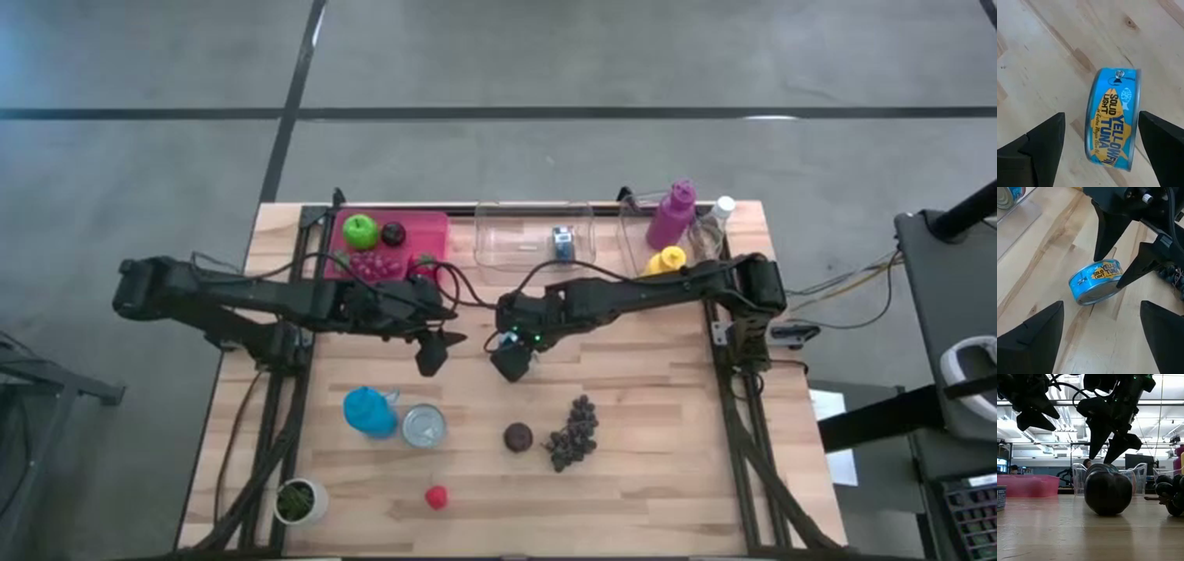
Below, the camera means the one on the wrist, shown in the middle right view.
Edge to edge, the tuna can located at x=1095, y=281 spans 8 centimeters.
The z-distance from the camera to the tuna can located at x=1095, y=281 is 24 centimeters.
